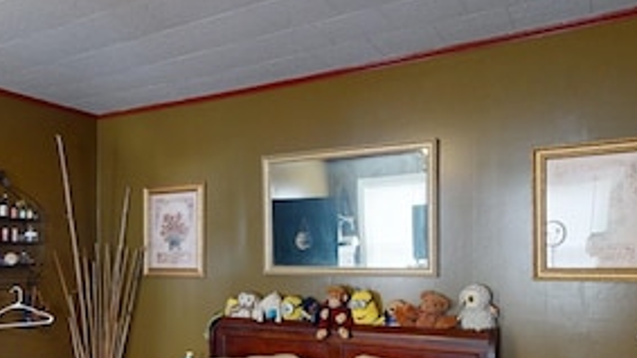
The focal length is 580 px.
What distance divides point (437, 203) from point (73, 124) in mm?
2661

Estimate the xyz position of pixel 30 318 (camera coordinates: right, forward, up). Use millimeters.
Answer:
(-1947, 3616, -935)

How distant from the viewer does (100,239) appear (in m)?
4.23

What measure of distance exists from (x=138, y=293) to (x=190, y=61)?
1756 mm

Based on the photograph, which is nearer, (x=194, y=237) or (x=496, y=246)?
(x=496, y=246)

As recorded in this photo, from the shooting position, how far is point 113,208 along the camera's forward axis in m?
4.24

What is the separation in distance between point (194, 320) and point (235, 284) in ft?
1.35

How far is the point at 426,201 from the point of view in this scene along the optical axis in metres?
3.27

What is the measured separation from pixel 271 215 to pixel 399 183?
2.74ft

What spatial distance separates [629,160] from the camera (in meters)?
2.90

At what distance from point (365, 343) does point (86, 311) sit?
2052 millimetres

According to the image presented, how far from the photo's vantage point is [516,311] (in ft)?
9.91

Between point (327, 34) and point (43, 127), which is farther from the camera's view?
point (43, 127)

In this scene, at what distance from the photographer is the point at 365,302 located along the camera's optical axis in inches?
128

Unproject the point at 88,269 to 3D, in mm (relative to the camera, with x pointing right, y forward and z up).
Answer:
(-1714, 4087, -667)

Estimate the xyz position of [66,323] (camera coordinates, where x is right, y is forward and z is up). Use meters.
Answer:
(-1.81, 3.88, -1.03)

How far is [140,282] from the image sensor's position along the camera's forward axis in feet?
13.3

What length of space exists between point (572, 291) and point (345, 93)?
1.62 metres

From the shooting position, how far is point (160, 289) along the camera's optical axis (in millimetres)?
3990

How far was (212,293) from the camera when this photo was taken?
382cm

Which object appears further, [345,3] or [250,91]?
[250,91]
